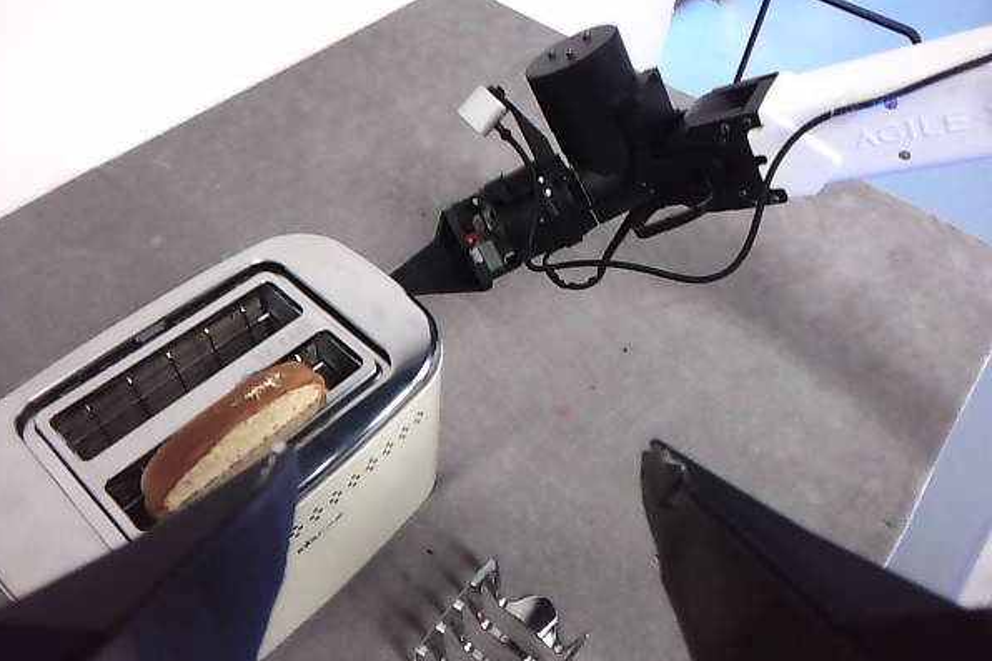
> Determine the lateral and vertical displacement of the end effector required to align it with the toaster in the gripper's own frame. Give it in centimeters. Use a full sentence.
Lining up the fingers on the toaster means moving them 20.9 centimetres left and 13.5 centimetres down.
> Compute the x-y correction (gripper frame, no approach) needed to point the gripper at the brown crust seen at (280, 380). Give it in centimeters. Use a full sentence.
It's 9.7 centimetres left and 9.2 centimetres down in the gripper's frame.
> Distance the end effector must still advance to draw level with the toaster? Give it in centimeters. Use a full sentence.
Looking down the gripper's axis, the fingertips are behind the toaster by 20.5 centimetres.
